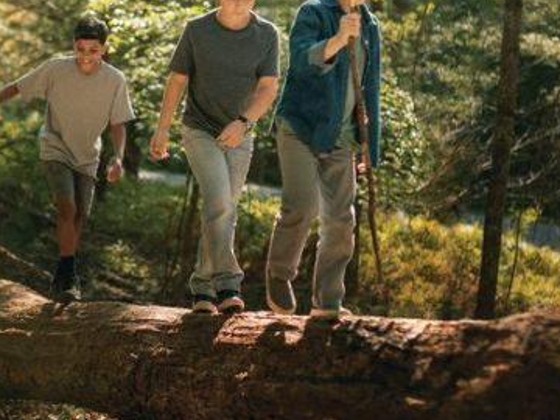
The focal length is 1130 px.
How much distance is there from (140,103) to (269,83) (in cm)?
628

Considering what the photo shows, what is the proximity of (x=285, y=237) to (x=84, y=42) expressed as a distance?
2.39 metres

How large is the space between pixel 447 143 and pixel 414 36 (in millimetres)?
2194

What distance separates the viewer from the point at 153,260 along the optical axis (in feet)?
51.1

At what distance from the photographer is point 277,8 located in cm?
2136

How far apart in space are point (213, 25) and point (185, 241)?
282 inches

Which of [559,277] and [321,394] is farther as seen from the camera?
[559,277]

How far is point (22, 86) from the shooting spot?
7938mm

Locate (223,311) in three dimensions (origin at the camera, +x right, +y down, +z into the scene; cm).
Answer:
(-32, 57, 639)

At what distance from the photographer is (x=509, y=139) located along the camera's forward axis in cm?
1319

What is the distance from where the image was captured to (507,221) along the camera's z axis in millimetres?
25874

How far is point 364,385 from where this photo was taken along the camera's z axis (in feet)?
16.5

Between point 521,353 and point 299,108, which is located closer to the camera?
point 521,353

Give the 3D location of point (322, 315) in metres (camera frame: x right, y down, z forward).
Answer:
(0.20, 0.51, 5.62)

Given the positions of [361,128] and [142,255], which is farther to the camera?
[142,255]

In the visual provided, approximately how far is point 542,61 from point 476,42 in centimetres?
166

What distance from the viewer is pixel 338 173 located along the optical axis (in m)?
6.06

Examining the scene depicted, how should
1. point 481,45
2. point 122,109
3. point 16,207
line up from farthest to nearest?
1. point 481,45
2. point 16,207
3. point 122,109

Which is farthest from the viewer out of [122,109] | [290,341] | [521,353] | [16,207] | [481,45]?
[481,45]

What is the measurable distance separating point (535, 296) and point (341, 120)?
1156cm

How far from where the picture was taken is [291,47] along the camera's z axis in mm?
5899

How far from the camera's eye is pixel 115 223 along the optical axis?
16.6 meters

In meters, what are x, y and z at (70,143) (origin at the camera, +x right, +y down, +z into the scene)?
(-1.49, -0.47, 7.95)
